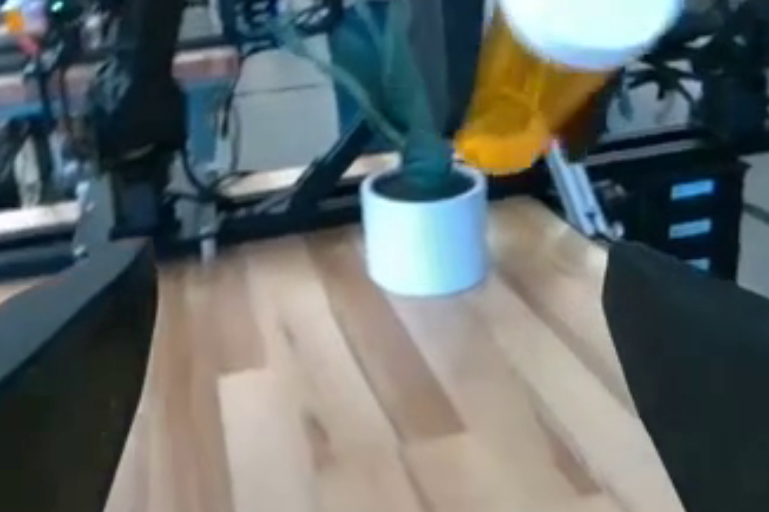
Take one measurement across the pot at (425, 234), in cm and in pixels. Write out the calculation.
Physical size ≈ 9.4 cm
Opposite edges: (365, 236), (487, 228)
Size in the image = √((487 − 365)² + (236 − 228)²) = 122 px
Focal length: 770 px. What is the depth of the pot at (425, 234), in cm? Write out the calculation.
Depth = focal length × physical size ÷ size in the image = 770 × 9.4 ÷ 122 = 59.3 cm
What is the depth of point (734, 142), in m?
0.790
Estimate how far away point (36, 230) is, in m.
0.742
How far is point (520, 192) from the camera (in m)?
0.752
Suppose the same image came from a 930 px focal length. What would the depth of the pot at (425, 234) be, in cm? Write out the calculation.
Depth = focal length × physical size ÷ size in the image = 930 × 9.4 ÷ 122 = 71.7 cm
